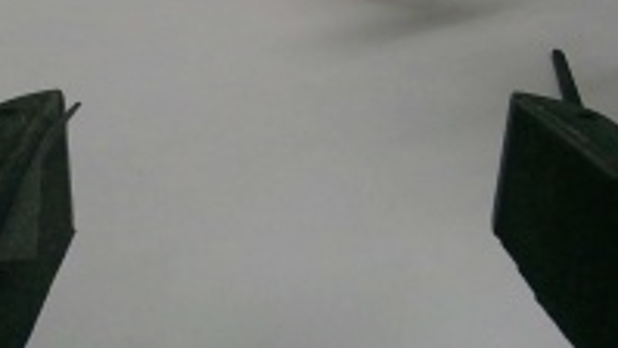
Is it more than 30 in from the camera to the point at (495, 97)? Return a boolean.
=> false
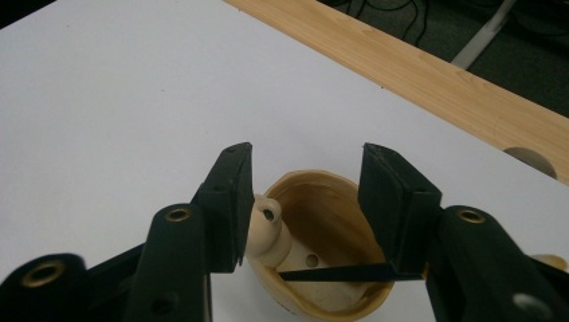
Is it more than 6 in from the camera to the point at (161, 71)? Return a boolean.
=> true
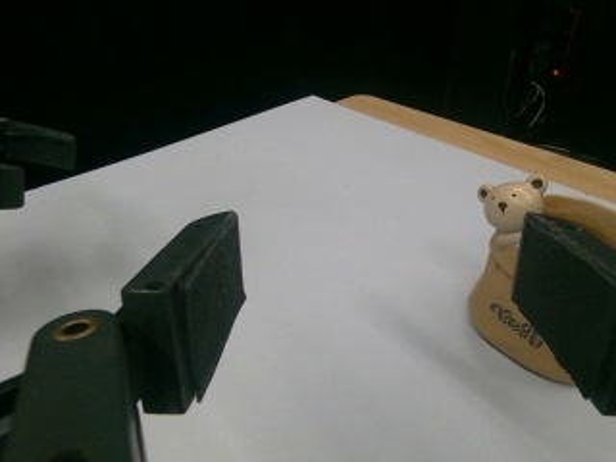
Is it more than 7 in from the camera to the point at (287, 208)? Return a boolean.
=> true
